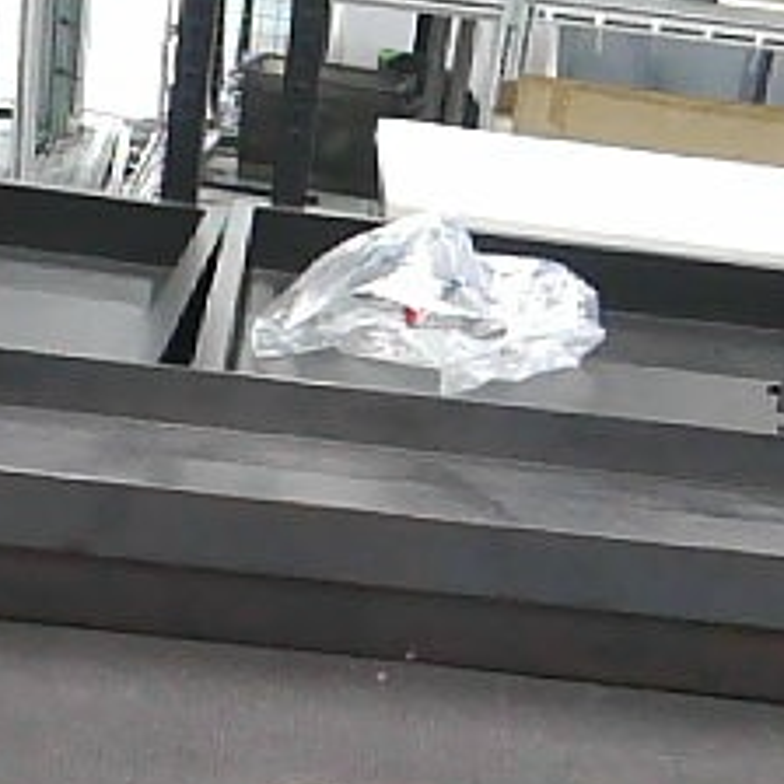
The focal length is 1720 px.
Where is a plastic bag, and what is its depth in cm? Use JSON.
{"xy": [407, 292], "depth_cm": 153.4}
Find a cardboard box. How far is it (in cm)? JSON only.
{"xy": [586, 113], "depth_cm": 333.0}
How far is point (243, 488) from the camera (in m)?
0.993
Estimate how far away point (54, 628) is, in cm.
81.3
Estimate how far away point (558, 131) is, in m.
3.326
